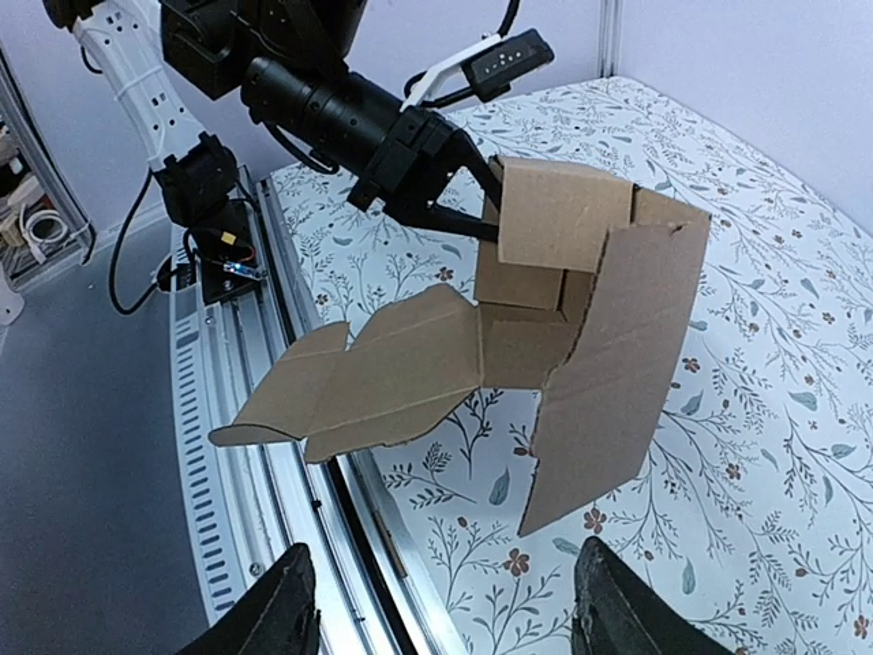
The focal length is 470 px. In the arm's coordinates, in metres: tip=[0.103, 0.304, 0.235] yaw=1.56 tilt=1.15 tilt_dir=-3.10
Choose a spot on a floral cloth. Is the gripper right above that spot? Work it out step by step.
Floral cloth: at (744, 519)
Spot straight below the gripper: (481, 626)
Offset right in the picture: about 0.205 m
Offset up in the picture: about 0.047 m
Picture right, in the arm's axes = (cos(yaw), sin(yaw)) = (cos(1.56), sin(1.56)) = (0.011, 1.000)
Picture up, in the arm's axes = (-sin(yaw), cos(yaw)) = (-1.000, 0.011)
Move = offset right * picture right + offset up * picture up = 0.205 * (0.011, 1.000) + 0.047 * (-1.000, 0.011) = (-0.045, 0.206) m
Goal = tip + move = (0.103, 0.304) + (-0.045, 0.206) = (0.058, 0.510) m
Length of the move = sqrt((-0.045)^2 + 0.206^2) = 0.211 m
Lined up (within 0.02 m)? 0.211 >= 0.02, so no
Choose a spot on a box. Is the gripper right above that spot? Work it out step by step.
Box: at (614, 317)
Spot straight below the gripper: (481, 626)
Offset right in the picture: about 0.048 m
Offset up in the picture: about 0.058 m
Picture right, in the arm's axes = (cos(yaw), sin(yaw)) = (cos(1.56), sin(1.56)) = (0.011, 1.000)
Picture up, in the arm's axes = (-sin(yaw), cos(yaw)) = (-1.000, 0.011)
Move = offset right * picture right + offset up * picture up = 0.048 * (0.011, 1.000) + 0.058 * (-1.000, 0.011) = (-0.057, 0.049) m
Goal = tip + move = (0.103, 0.304) + (-0.057, 0.049) = (0.046, 0.353) m
Length of the move = sqrt((-0.057)^2 + 0.049^2) = 0.075 m
Lined up (within 0.02 m)? 0.075 >= 0.02, so no
